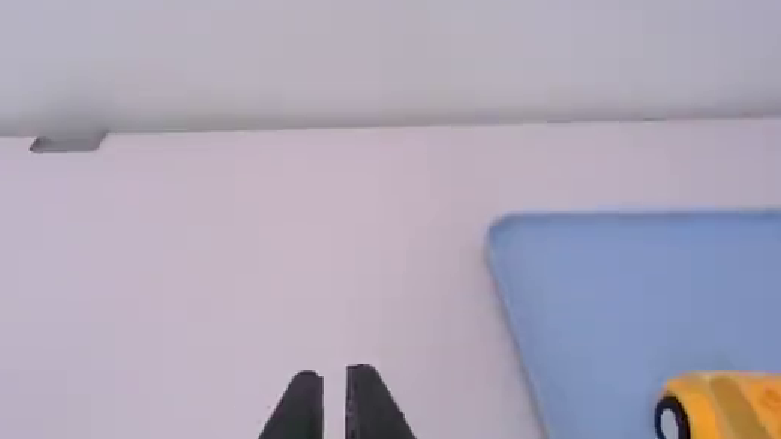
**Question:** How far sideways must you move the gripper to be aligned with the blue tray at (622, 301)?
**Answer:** 18.7 cm right

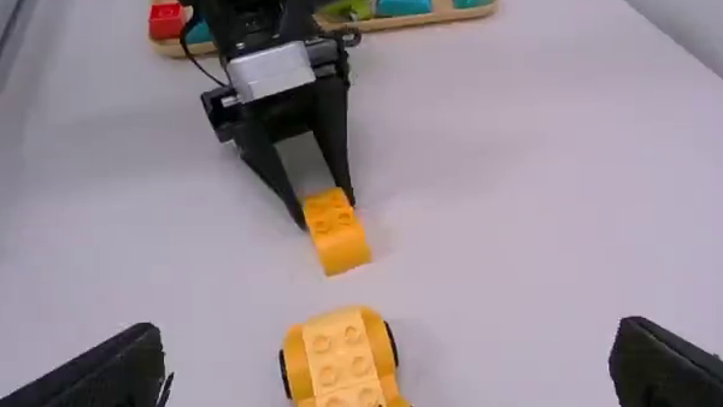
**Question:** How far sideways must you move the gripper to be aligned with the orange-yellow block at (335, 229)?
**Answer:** 3.5 cm left

